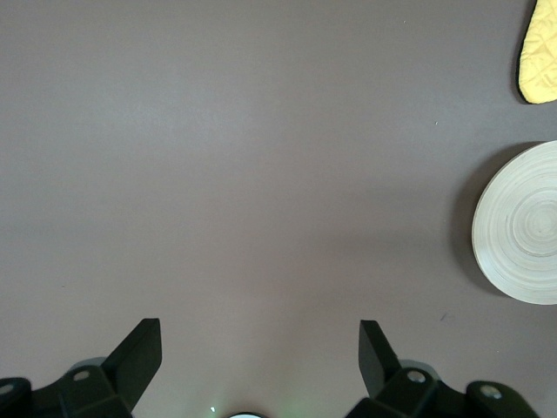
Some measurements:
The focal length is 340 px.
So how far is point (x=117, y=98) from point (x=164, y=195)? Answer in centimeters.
About 19.1 centimetres
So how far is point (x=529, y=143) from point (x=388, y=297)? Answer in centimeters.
About 38.2 centimetres
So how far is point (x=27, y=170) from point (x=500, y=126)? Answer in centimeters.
About 87.8 centimetres
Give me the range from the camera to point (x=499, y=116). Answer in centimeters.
About 59.7 centimetres
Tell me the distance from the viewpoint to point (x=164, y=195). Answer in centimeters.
About 63.5 centimetres
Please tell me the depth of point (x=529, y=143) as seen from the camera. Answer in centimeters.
About 60.5 centimetres
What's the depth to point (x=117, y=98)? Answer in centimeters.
About 60.4 centimetres
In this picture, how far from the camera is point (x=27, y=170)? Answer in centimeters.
About 63.2 centimetres
